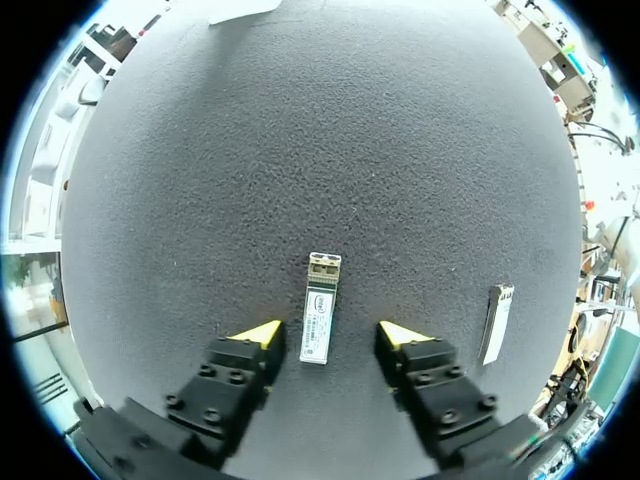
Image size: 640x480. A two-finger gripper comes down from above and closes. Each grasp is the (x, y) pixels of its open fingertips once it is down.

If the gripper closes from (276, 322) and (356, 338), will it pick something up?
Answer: Yes

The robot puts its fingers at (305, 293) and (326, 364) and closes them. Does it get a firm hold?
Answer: No

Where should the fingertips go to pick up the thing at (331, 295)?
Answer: [[281, 304], [356, 314]]

